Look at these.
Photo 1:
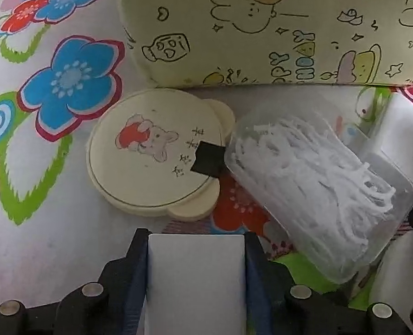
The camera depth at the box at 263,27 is 0.120 meters.
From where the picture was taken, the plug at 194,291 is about 0.099 meters away.
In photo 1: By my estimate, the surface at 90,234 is 0.131 meters from the camera.
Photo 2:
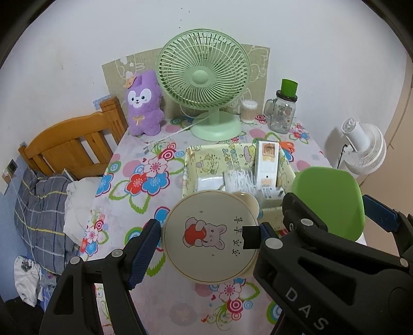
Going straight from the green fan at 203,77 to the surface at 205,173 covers 0.214 meters.
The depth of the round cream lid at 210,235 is 0.109 meters.
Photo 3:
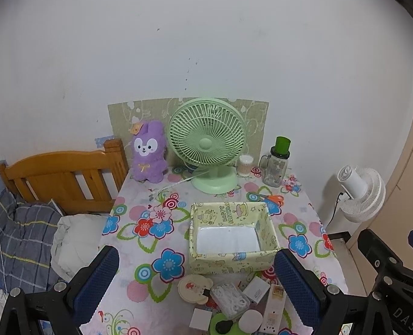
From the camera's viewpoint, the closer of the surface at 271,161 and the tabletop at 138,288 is the tabletop at 138,288.
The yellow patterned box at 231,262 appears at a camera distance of 0.350 meters.
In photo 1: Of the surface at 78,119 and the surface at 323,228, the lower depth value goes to the surface at 323,228.
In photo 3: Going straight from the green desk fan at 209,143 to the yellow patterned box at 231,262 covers 0.295 meters.
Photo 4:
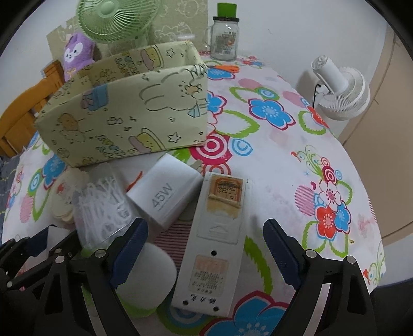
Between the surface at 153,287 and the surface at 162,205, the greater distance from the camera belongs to the surface at 162,205.
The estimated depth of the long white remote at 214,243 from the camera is 0.112 meters.
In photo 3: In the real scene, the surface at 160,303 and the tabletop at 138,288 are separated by 0.066 meters, point to point.
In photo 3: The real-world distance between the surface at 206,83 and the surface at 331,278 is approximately 0.719 meters.
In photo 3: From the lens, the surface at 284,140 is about 0.594 meters away.
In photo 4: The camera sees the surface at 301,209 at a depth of 0.144 meters.
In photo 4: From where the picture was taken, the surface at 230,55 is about 0.342 meters away.
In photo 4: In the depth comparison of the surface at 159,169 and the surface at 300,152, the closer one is the surface at 159,169.
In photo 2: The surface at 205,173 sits 0.355 meters from the camera.
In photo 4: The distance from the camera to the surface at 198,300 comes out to 0.089 meters.
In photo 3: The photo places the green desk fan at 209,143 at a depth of 0.481 meters.
